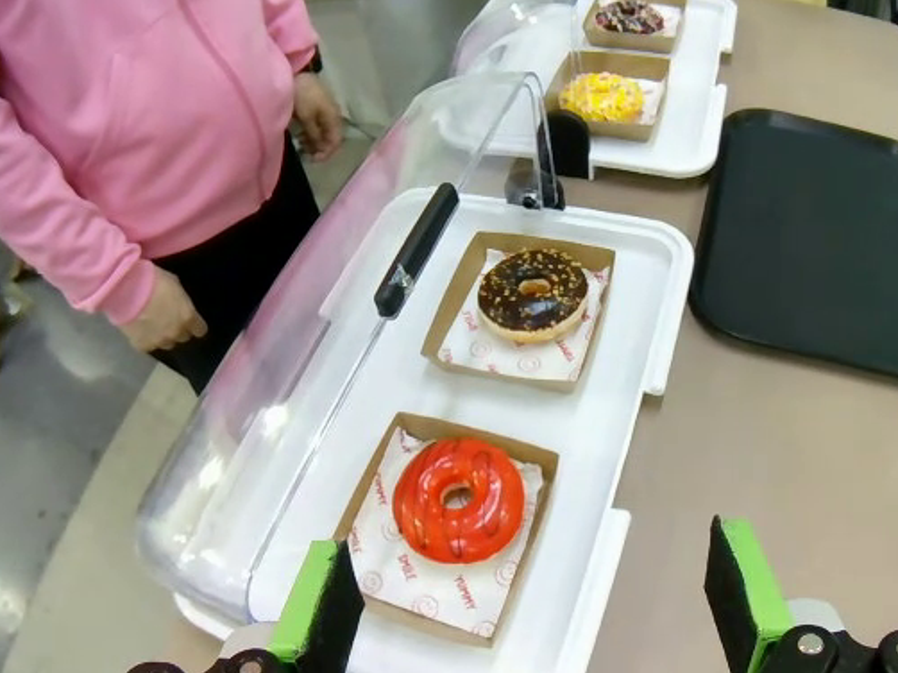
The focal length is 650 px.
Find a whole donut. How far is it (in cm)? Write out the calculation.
Position in the image: (471, 532)
Endpoints: (394, 501), (523, 501)
Size in pixels = 523 - 394 = 129 px
Physical size: about 8.9 cm
Depth = focal length * physical size / size in pixels = 650 * 8.9 / 129 = 44.8 cm
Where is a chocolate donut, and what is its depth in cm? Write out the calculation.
Position in the image: (535, 294)
Endpoints: (478, 296), (587, 296)
Size in pixels = 587 - 478 = 109 px
Physical size: about 9.2 cm
Depth = focal length * physical size / size in pixels = 650 * 9.2 / 109 = 54.9 cm
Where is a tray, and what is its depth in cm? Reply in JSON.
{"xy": [825, 242], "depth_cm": 56.8}
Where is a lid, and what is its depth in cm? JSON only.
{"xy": [224, 487], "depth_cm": 30.7}
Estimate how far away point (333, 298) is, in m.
0.342
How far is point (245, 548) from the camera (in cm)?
29.2
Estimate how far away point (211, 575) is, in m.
0.285
